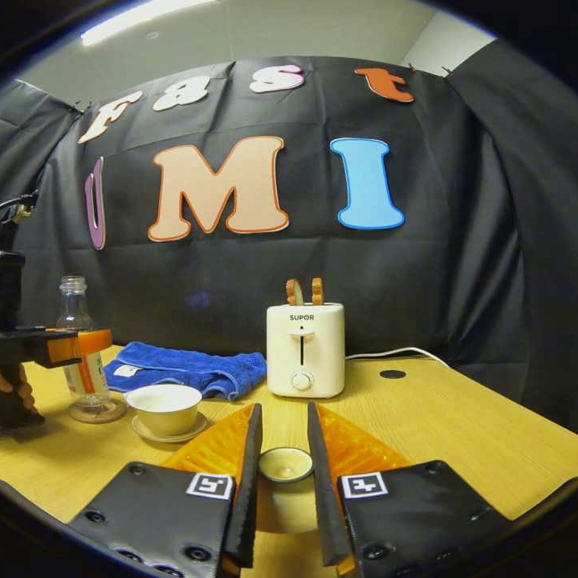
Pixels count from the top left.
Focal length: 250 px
From the image, the width of the white toaster is estimated at 0.124 metres.
The distance from the camera to the white toaster comes out to 0.383 metres.
